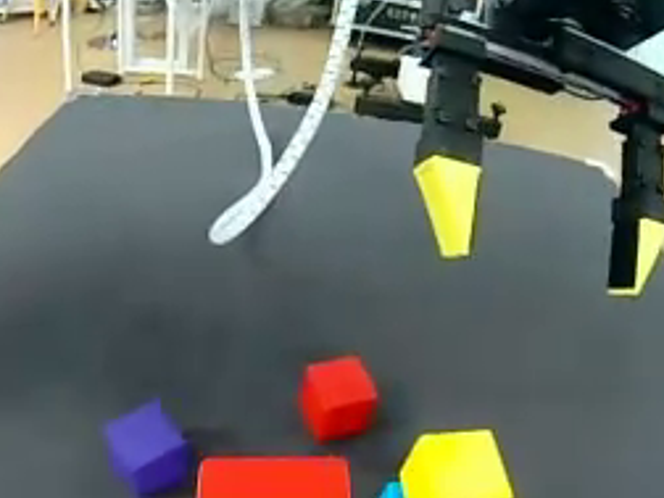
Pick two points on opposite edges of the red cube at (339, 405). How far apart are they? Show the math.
Real size ≈ 4.2 cm
Endpoints: (329, 363), (348, 437)
Size in pixels = √((348 - 329)² + (437 - 363)²) = 76 px
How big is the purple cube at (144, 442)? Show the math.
Real size ≈ 3.9 cm
Endpoints: (131, 414), (167, 488)
Size in pixels = √((167 - 131)² + (488 - 414)²) = 82 px
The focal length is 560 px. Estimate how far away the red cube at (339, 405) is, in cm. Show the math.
Distance from the camera = focal length × real size / size in pixels = 560 × 4.2 / 76 = 30.9 cm
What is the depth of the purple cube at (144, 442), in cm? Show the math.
Distance from the camera = focal length × real size / size in pixels = 560 × 3.9 / 82 = 26.6 cm
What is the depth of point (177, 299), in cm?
36.2
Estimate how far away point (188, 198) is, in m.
0.448
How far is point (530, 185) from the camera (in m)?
0.545
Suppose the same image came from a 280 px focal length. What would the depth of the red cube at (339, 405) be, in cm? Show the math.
Distance from the camera = focal length × real size / size in pixels = 280 × 4.2 / 76 = 15.5 cm
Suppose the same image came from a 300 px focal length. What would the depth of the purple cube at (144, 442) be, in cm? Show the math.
Distance from the camera = focal length × real size / size in pixels = 300 × 3.9 / 82 = 14.3 cm
